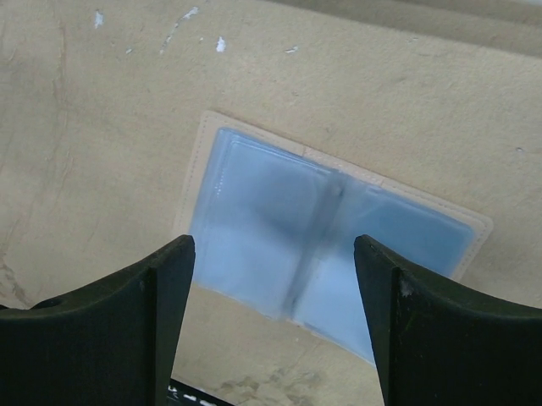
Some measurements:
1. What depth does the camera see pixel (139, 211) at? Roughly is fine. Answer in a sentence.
Looking through the camera, pixel (139, 211) is about 21 centimeters away.
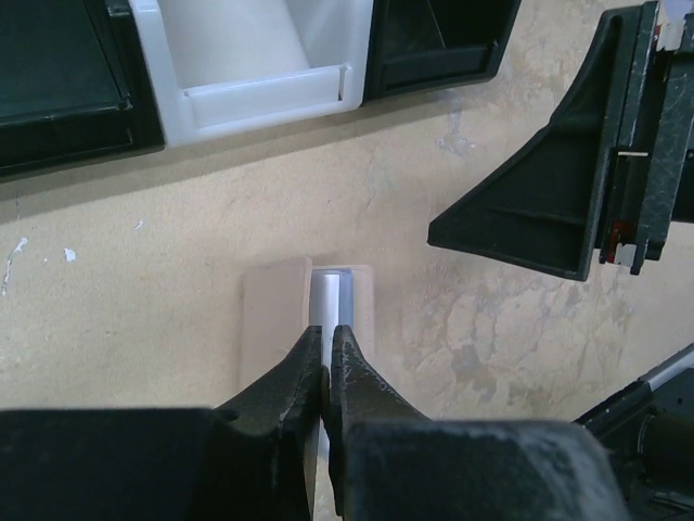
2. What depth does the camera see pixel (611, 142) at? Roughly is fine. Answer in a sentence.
Looking through the camera, pixel (611, 142) is about 15 centimeters away.
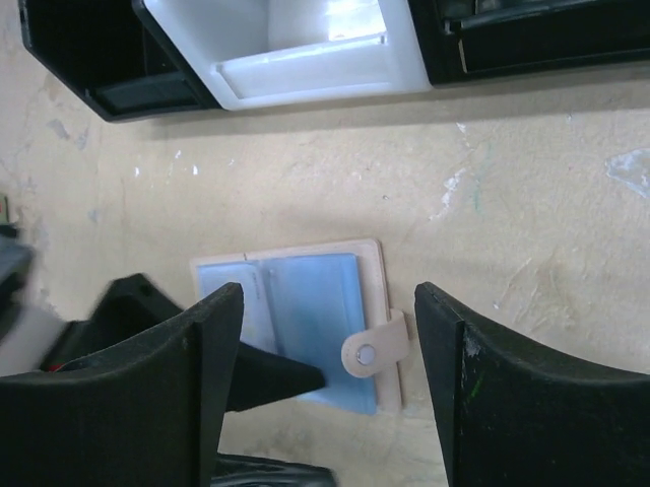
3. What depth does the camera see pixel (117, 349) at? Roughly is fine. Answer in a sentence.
Looking through the camera, pixel (117, 349) is about 9 centimeters away.
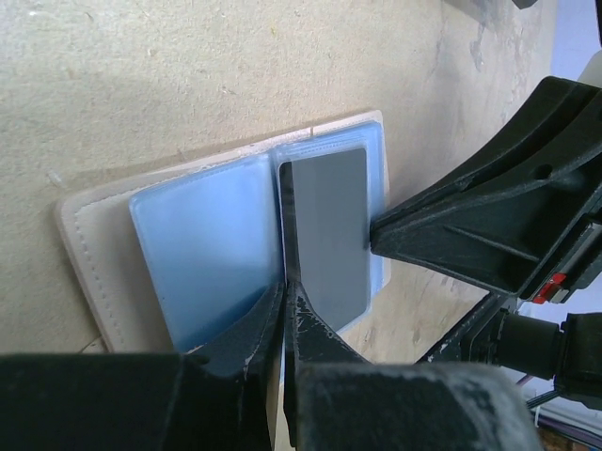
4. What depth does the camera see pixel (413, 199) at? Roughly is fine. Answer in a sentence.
Looking through the camera, pixel (413, 199) is about 18 centimeters away.
